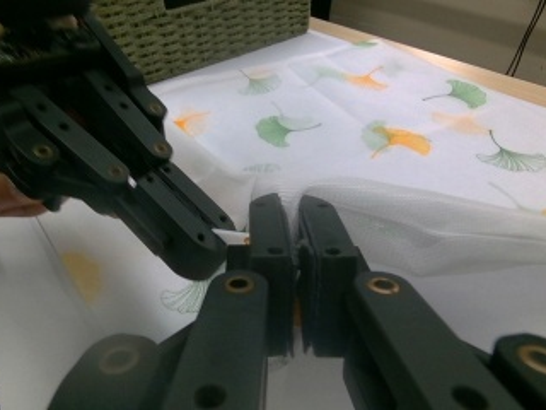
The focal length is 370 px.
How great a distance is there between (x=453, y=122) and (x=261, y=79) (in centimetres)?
21.0

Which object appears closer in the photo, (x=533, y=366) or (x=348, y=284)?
(x=533, y=366)

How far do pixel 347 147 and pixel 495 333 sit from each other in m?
0.18

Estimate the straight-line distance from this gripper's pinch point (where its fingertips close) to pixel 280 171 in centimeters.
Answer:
19.5

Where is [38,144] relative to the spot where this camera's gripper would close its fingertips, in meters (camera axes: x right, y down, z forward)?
(-0.083, -0.027, 0.009)

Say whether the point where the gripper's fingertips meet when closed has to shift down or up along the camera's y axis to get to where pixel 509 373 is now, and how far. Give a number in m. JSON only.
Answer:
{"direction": "down", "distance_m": 0.018}

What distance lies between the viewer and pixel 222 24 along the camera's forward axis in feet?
1.49

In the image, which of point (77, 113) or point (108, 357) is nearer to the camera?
point (108, 357)

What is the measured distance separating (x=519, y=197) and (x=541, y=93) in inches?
7.94

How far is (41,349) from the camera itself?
19.2cm

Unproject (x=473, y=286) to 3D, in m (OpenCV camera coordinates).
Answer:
(0.118, 0.048, 0.223)

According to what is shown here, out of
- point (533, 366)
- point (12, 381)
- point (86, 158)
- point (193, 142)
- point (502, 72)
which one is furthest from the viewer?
point (502, 72)

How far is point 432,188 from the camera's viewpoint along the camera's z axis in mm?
290

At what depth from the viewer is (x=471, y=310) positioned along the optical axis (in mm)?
212

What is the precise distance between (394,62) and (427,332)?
1.530ft

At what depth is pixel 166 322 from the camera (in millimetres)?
204

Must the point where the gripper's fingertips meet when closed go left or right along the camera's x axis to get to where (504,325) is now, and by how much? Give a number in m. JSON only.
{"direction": "right", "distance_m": 0.121}

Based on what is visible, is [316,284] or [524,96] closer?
[316,284]

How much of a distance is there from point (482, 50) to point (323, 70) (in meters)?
1.18

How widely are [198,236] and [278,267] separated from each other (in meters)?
0.06

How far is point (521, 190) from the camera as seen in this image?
0.29 metres

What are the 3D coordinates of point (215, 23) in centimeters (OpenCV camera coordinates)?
(-7.0, -22.2, 44.7)

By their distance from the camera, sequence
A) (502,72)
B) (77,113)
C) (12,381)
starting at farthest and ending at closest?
(502,72) → (12,381) → (77,113)

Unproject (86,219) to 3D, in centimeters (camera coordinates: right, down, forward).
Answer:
(-13.6, 1.1, 26.3)

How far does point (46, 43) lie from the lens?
140 mm

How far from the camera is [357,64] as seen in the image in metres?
0.46

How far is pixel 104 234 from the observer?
252 millimetres
